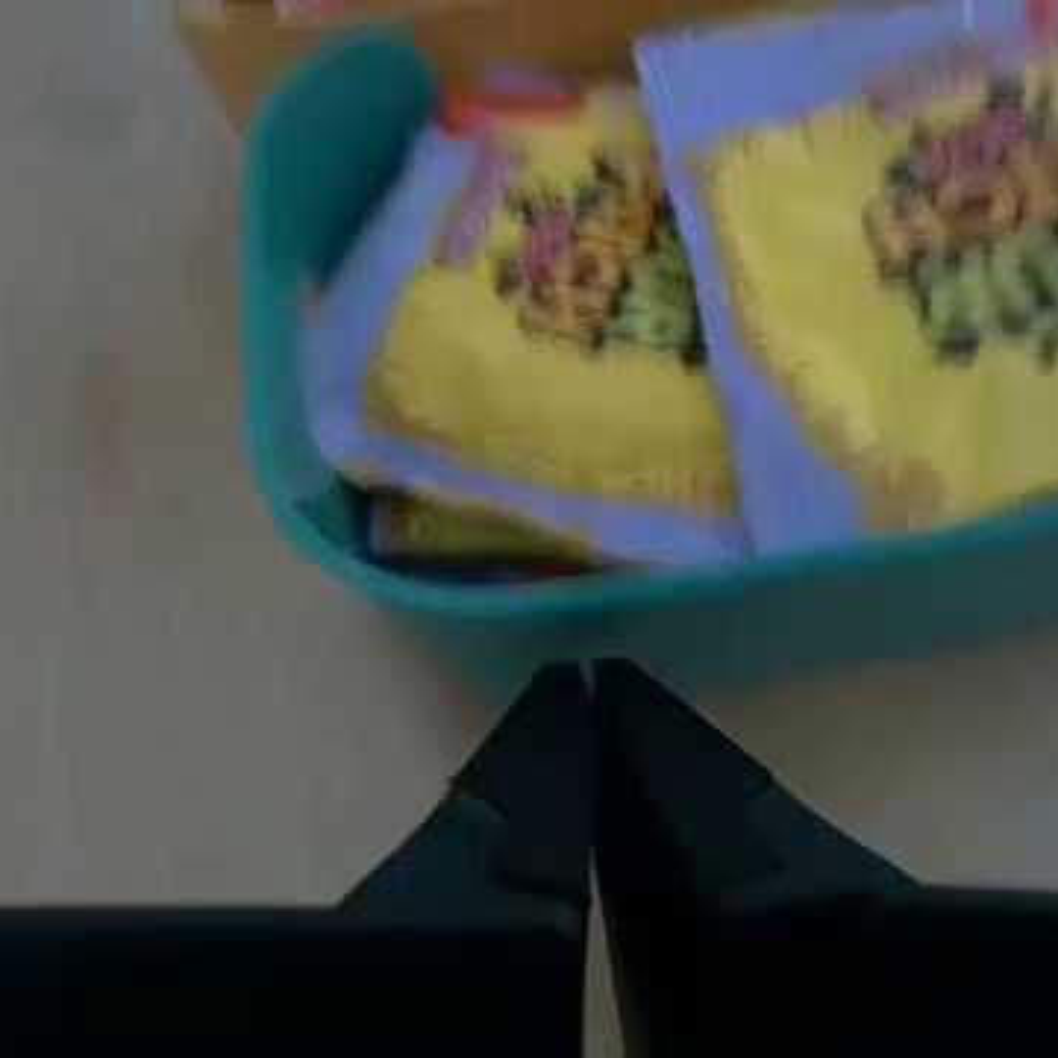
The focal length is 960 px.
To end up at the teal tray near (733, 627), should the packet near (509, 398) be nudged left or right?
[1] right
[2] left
[1]
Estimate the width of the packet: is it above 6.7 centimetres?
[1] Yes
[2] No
[2]
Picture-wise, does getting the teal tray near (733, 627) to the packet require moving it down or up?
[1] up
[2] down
[1]
